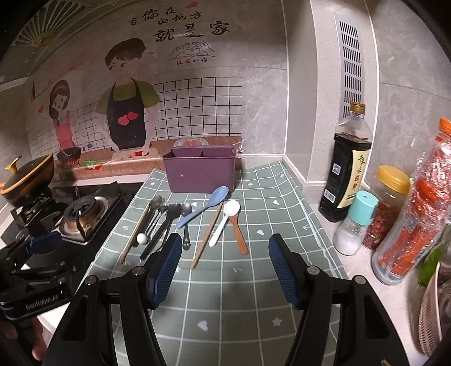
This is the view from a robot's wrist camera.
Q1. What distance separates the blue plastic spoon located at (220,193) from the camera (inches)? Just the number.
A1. 16.5

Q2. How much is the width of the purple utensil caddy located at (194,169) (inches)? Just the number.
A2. 7.1

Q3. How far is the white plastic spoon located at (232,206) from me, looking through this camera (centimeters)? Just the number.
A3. 38.5

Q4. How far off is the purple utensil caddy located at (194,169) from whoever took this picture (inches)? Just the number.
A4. 16.8

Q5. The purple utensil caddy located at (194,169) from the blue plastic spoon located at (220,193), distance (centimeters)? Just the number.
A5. 8.8

